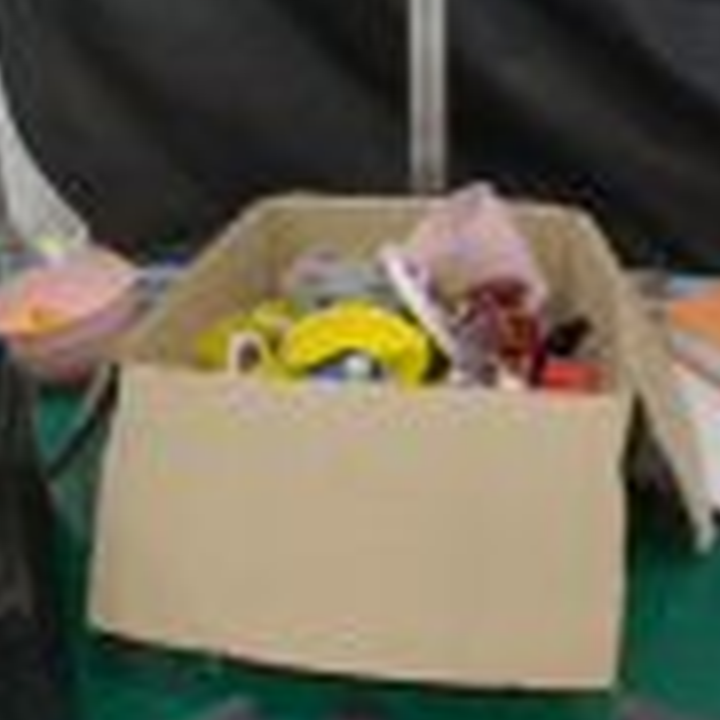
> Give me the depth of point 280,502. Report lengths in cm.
About 29.2 cm from the camera.
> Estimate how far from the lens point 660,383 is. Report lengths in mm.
Estimated at 370 mm.
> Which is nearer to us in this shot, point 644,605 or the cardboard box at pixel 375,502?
It looks like the cardboard box at pixel 375,502 is nearer.
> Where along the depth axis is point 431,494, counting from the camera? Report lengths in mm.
About 281 mm from the camera.
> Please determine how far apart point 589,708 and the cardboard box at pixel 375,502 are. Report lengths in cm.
That's roughly 14.2 cm.
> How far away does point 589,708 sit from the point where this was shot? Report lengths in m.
It's about 0.280 m away.
